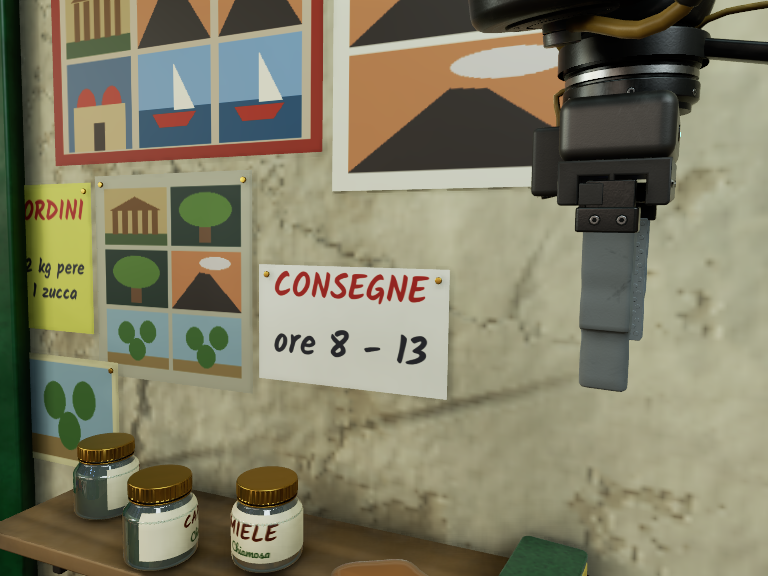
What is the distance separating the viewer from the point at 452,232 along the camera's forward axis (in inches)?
23.64

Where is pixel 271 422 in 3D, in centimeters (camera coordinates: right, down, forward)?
(-14.1, 16.8, 70.2)

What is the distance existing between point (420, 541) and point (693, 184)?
464mm

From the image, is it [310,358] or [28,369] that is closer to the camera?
[310,358]

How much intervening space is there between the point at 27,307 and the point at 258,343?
0.41 metres

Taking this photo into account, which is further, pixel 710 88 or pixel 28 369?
pixel 28 369

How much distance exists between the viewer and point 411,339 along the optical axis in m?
0.62

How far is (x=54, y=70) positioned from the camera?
79.8 centimetres

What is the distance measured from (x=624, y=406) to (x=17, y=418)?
83.1 cm

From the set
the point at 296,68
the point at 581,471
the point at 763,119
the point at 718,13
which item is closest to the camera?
the point at 718,13

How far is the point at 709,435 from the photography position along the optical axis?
1.714 ft

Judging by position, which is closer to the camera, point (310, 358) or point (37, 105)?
point (310, 358)

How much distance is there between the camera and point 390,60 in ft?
2.01

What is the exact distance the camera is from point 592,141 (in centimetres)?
24.5

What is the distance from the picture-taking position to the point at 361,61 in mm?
624

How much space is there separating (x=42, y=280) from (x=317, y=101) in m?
0.51

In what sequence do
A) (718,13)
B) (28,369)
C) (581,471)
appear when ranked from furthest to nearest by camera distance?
(28,369)
(581,471)
(718,13)

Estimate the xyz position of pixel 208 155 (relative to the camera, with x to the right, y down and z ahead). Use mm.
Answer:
(-222, -168, 709)

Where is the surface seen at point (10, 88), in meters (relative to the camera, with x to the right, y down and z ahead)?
(-0.534, -0.285, 0.801)

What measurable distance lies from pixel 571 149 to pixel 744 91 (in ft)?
1.17

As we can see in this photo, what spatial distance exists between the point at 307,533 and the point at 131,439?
0.25m

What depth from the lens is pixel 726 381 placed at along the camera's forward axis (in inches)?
20.25

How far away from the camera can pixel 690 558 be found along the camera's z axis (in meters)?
0.54
